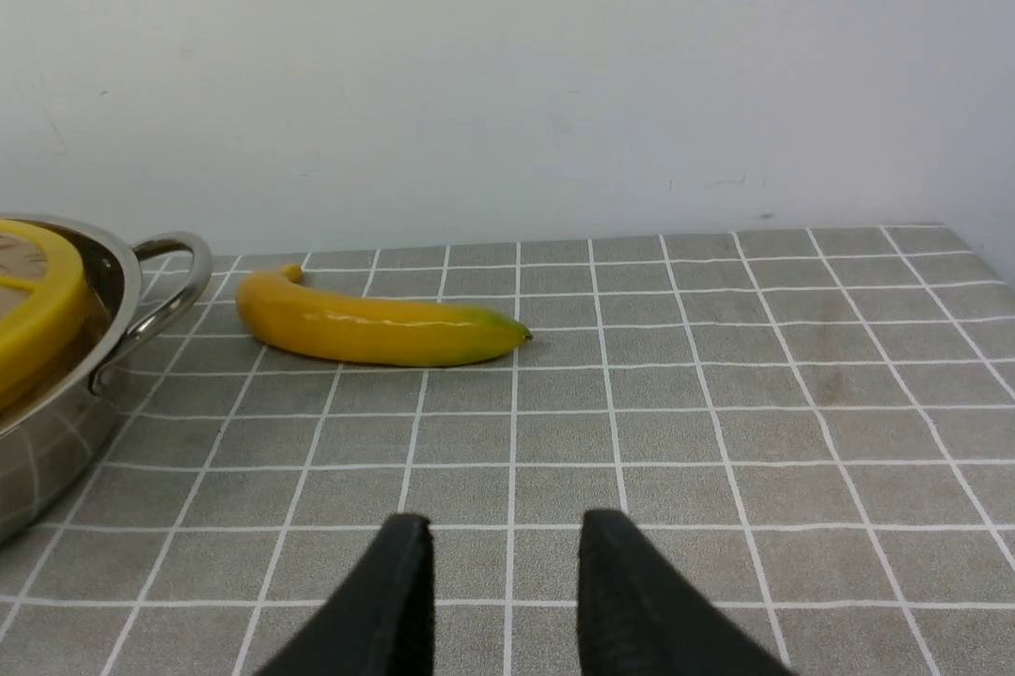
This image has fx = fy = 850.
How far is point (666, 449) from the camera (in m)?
0.388
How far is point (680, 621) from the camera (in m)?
0.085
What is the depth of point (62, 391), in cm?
33.1
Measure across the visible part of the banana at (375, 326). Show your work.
Actual size: about 16.1 cm
Edge pixels: (236, 295), (501, 355)
Size in pixels = sqrt((501 - 236)^2 + (355 - 295)^2) = 272 px
